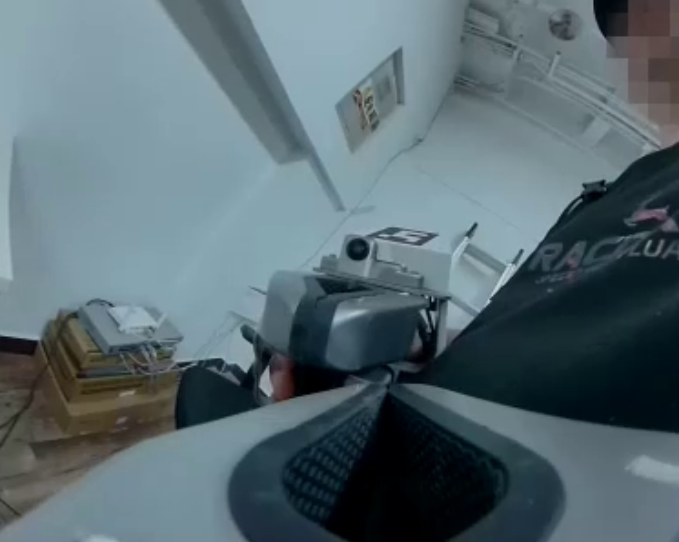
What's the spatial distance between the point at (314,193) and the point at (226,339), in m?

It's about 1.09 m.

distance from camera to the point at (226,339), in m?

1.77 m, roughly.

Distance of the point at (246,288) from the lens, in m?

1.69 m, roughly.

From where this photo was taken, how far away is the point at (290,159), in m?

The camera is 1.36 m from the point at (290,159).

From the camera's point of view, is the point at (314,193) or the point at (314,50) farther away?

the point at (314,193)

Looking at this photo, would you say the point at (192,311) is nearer to the camera than the point at (526,231)?

yep

Between the point at (246,288) and the point at (290,159), how far is it, in m?

Looks like 0.82 m.

